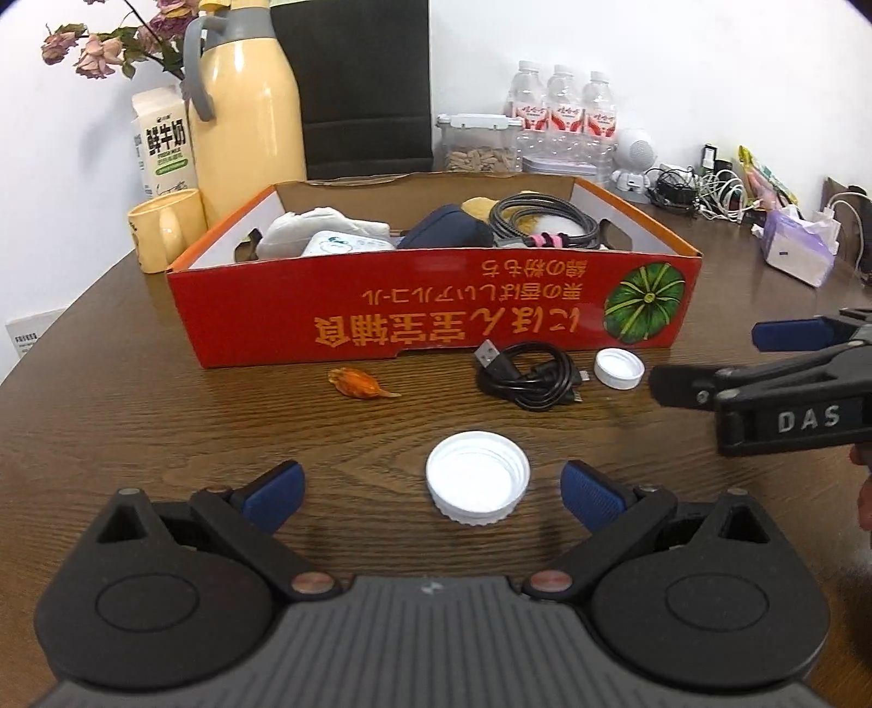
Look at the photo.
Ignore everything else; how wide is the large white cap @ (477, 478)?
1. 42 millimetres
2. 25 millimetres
1
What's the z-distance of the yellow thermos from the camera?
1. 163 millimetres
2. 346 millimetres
2
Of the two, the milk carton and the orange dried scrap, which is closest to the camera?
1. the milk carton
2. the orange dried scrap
2
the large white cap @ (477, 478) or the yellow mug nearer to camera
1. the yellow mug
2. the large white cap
2
